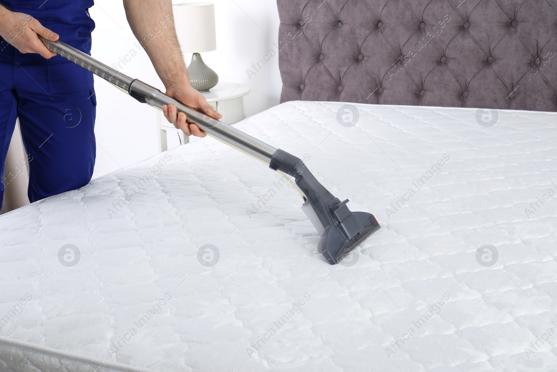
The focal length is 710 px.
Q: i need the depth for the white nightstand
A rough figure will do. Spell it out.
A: Two hundred eighty-seven centimetres.
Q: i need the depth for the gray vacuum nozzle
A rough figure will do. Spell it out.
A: One hundred sixty-two centimetres.
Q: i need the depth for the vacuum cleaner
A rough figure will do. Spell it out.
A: One hundred sixty-five centimetres.
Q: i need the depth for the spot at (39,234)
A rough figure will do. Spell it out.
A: One hundred sixty-nine centimetres.
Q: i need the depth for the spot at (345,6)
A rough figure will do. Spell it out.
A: Two hundred seventy-one centimetres.
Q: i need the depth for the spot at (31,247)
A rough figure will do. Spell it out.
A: One hundred sixty-four centimetres.
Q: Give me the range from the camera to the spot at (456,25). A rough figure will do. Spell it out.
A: Two hundred fifty-six centimetres.
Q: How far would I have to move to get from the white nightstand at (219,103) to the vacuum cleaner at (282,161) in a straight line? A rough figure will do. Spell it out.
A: One hundred twenty-eight centimetres.
